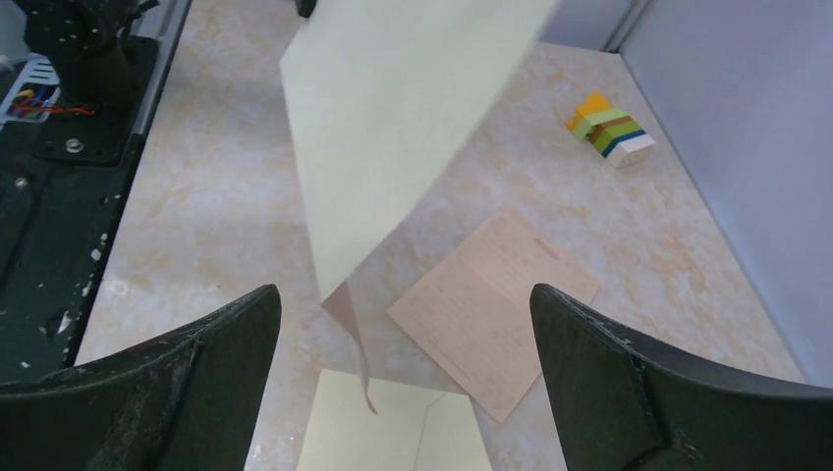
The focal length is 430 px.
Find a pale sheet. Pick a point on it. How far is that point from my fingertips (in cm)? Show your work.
Where the fingertips would meet: at (405, 297), depth: about 14.9 cm
Pale sheet: at (420, 437), depth: about 34.2 cm
Forward = object depth - fingertip depth = 34.2 - 14.9 = 19.3 cm
Right of the fingertips: about 0.7 cm
Down from the fingertips: about 14.0 cm
Distance = sqrt(forward^2 + right^2 + down^2) = sqrt(19.3^2 + 0.7^2 + 14.0^2) = 23.9 cm
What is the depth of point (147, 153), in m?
0.430
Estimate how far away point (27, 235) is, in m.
0.355
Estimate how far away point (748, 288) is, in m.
0.519
